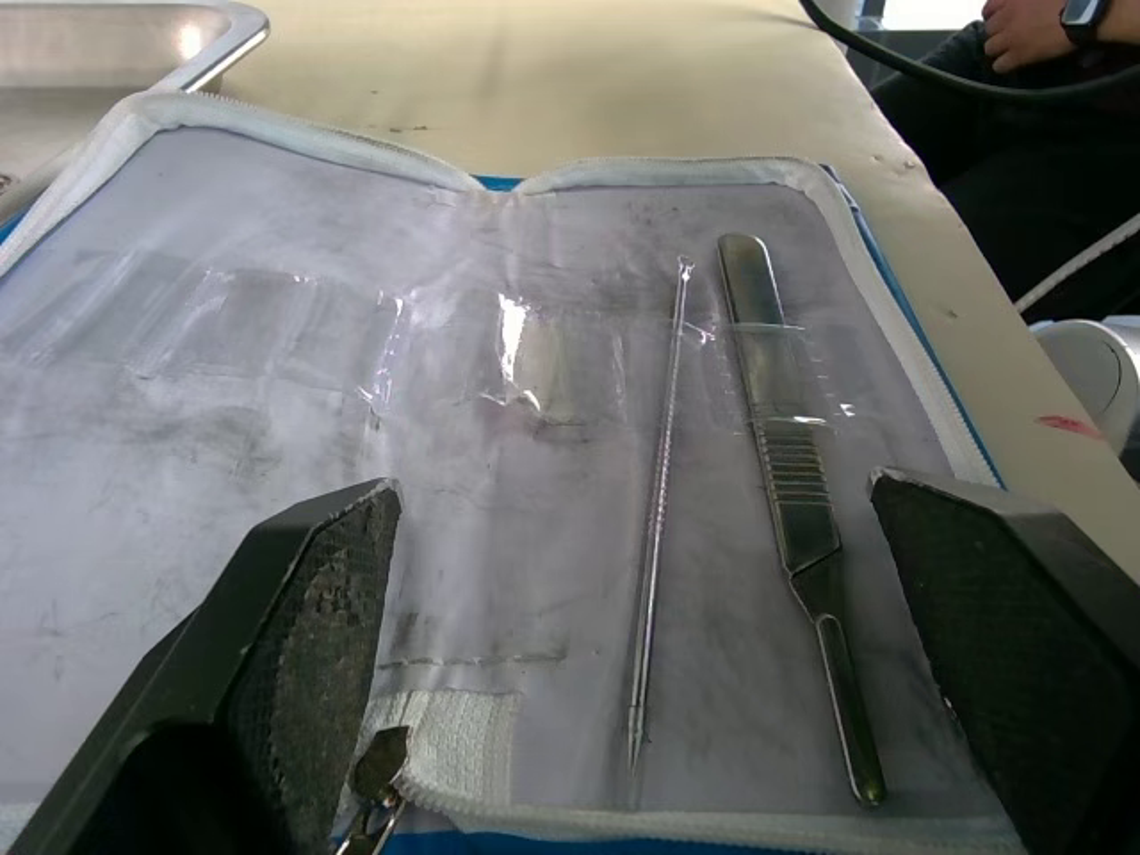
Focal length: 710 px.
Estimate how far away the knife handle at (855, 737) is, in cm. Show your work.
Physical size ≈ 2.3 cm
Edge pixels: (825, 614), (873, 806)
Size in the image = √((873 − 825)² + (806 − 614)²) = 198 px
Depth = focal length × physical size ÷ size in the image = 710 × 2.3 ÷ 198 = 8.2 cm
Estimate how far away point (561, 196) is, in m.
0.175
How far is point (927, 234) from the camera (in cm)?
17.2
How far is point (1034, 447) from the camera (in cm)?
12.1
